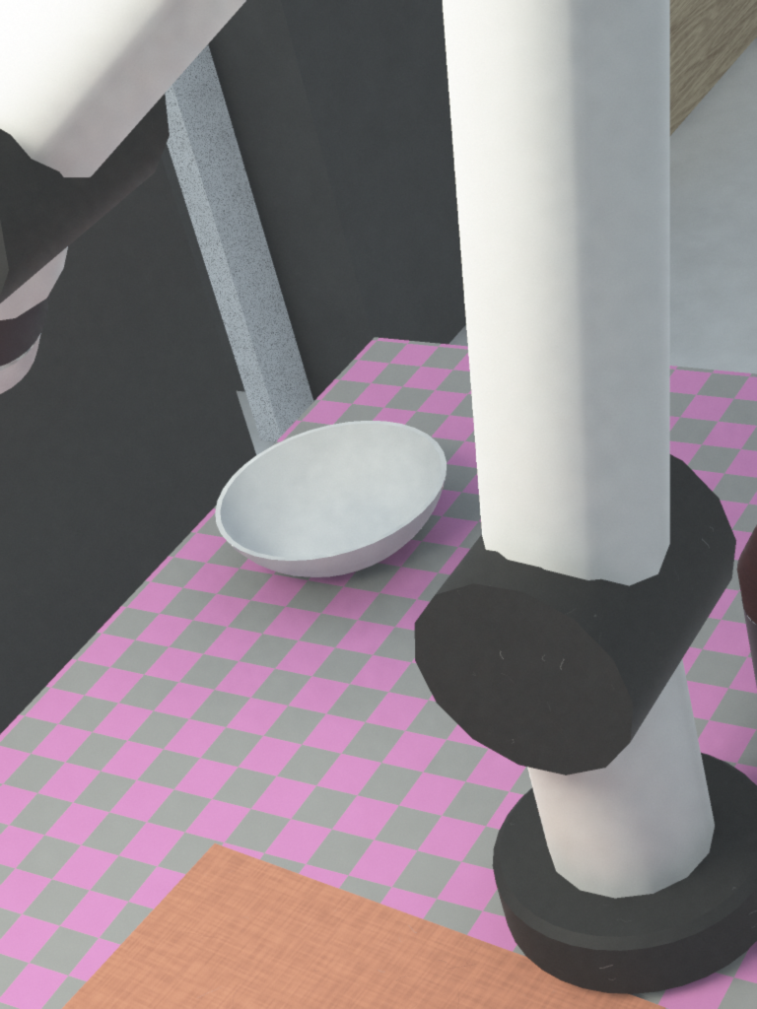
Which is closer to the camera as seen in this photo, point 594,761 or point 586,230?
point 586,230

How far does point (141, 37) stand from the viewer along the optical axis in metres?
0.688

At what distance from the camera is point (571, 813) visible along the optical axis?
85.7 cm

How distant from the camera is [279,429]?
2.489 m

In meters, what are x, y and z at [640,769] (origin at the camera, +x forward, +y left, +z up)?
(0.838, -0.107, -0.108)

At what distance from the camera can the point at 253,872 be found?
0.994 metres

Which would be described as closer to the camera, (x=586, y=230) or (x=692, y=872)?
(x=586, y=230)

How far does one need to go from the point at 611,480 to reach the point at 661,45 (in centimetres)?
16.5

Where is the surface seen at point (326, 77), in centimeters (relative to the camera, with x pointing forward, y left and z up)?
(230.5, 5.8, 48.1)

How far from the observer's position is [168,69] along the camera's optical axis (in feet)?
2.329

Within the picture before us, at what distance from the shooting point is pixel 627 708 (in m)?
0.776

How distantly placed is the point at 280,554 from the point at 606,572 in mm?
450

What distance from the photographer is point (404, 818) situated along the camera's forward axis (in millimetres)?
1001

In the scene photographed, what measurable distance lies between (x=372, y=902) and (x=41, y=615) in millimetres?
485

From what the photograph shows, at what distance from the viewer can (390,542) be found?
44.94 inches

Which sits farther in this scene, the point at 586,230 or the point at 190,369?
the point at 190,369

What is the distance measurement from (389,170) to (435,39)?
0.183 m
